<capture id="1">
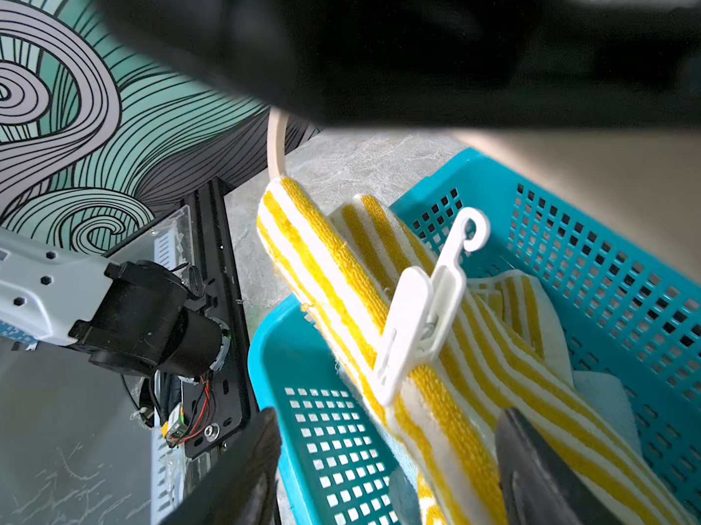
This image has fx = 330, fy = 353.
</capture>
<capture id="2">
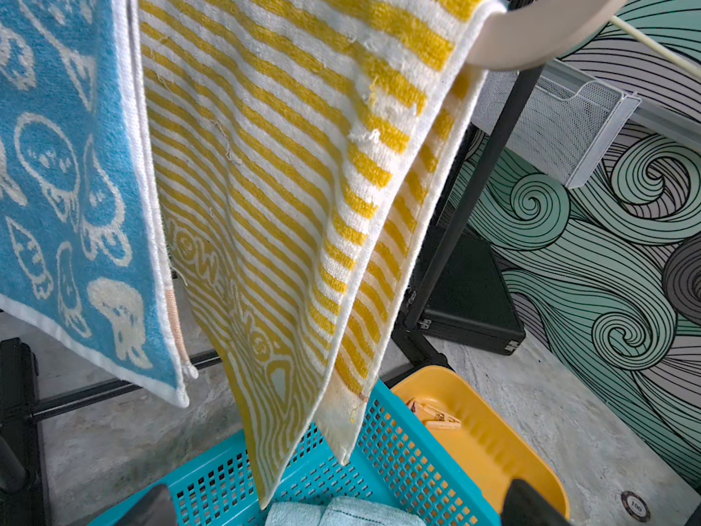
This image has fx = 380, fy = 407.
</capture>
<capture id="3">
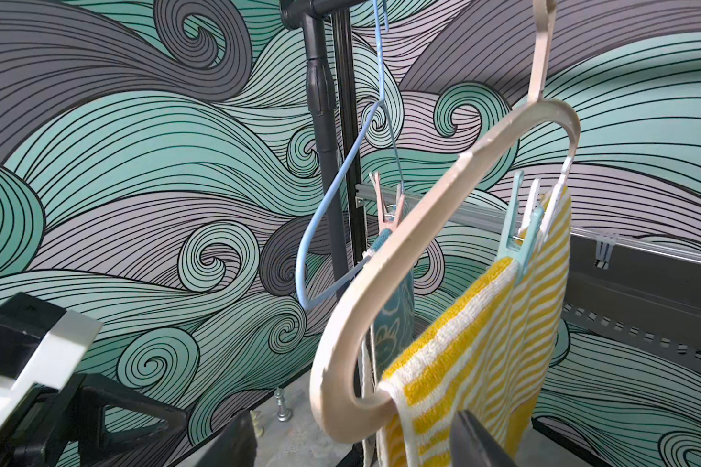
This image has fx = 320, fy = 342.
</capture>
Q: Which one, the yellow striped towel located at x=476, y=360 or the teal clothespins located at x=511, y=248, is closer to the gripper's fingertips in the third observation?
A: the yellow striped towel
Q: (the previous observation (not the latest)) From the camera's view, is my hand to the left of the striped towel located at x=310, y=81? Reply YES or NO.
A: NO
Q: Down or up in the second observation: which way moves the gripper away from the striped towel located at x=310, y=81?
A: down
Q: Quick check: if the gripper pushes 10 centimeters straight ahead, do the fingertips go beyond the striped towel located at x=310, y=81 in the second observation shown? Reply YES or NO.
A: NO
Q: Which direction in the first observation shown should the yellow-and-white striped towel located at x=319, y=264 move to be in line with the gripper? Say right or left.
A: right
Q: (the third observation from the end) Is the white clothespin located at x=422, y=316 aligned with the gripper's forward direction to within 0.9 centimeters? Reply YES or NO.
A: NO
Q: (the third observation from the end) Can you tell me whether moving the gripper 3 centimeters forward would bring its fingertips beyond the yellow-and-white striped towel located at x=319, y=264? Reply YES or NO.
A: NO
